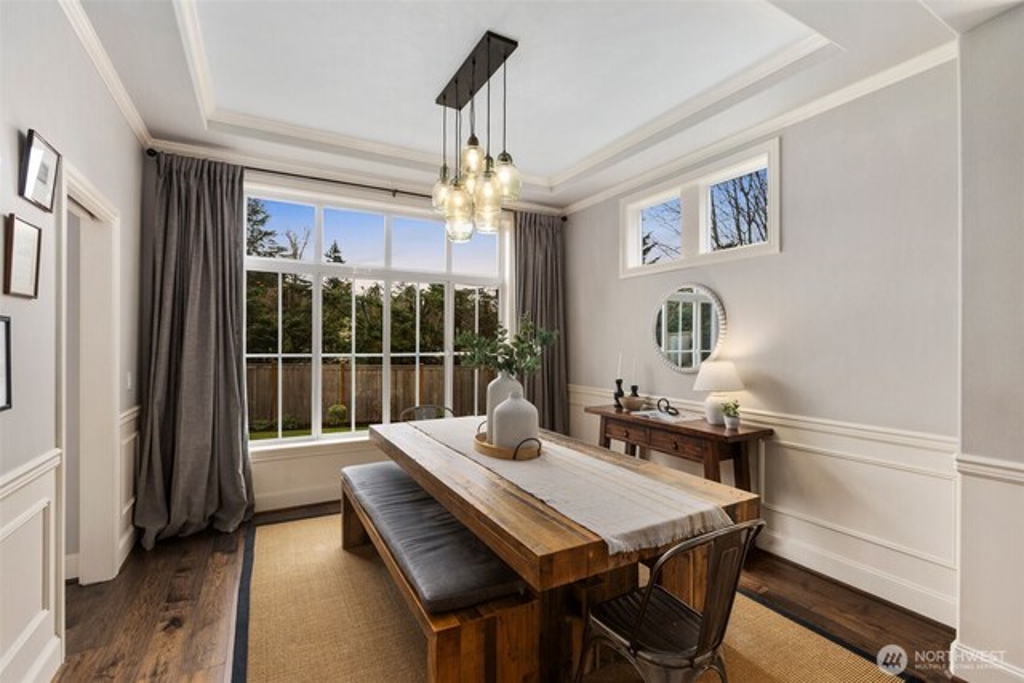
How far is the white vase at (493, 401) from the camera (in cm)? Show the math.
Edges: (520, 383), (486, 439)
True size ≈ 33.6 cm
Apparent size = √((520 - 486)² + (439 - 383)²) = 66 px
Focal length ≈ 490 px
Distance from the camera = focal length · true size / apparent size = 490 · 33.6 / 66 = 249.5 cm
